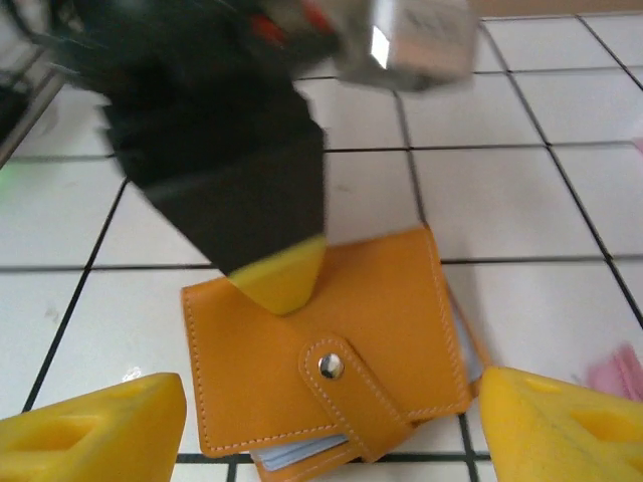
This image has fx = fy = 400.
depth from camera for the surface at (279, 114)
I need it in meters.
Approximately 0.120 m
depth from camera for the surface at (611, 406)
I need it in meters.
Approximately 0.069 m
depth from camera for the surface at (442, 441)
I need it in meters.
Approximately 0.169 m
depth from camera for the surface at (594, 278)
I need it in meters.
Approximately 0.215 m
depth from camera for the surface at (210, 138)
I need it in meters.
Approximately 0.115 m
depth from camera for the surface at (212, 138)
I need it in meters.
Approximately 0.115 m
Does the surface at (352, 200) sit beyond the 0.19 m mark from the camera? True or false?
True
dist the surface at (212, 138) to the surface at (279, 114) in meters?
Approximately 0.021 m
